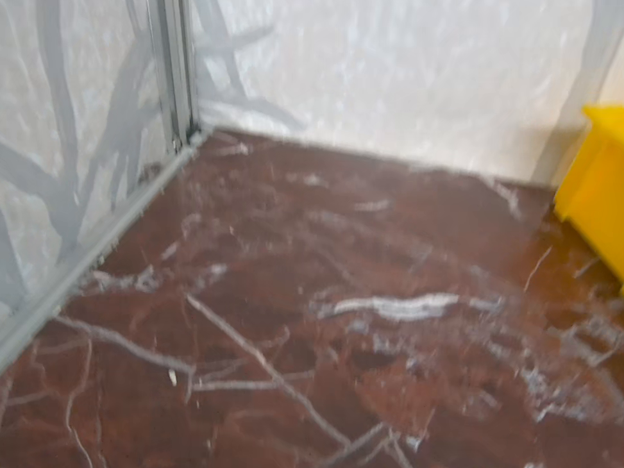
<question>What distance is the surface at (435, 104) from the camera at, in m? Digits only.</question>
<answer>0.457</answer>
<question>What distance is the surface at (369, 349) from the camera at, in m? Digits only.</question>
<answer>0.274</answer>
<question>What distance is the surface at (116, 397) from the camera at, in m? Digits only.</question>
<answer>0.226</answer>
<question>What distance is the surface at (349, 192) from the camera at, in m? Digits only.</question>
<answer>0.402</answer>
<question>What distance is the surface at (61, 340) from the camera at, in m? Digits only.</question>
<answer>0.250</answer>
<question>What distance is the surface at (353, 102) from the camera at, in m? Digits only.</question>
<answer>0.473</answer>
